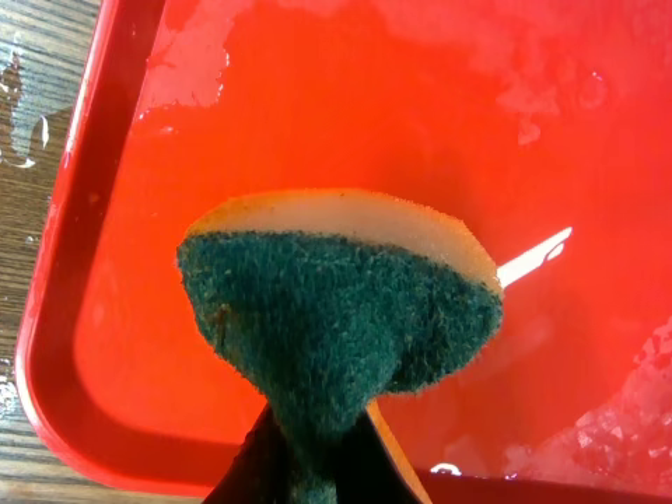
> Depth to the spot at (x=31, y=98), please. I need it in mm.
Roughly 134 mm.
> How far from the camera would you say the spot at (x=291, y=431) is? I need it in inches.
Estimated at 2.9 in.
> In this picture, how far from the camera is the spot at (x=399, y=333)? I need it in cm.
It's roughly 7.9 cm from the lens.
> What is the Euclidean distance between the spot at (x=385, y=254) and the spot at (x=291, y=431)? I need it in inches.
Somewhere around 1.3 in.
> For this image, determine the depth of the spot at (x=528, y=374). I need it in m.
Maybe 0.216 m.
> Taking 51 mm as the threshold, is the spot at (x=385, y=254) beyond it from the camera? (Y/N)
Y.
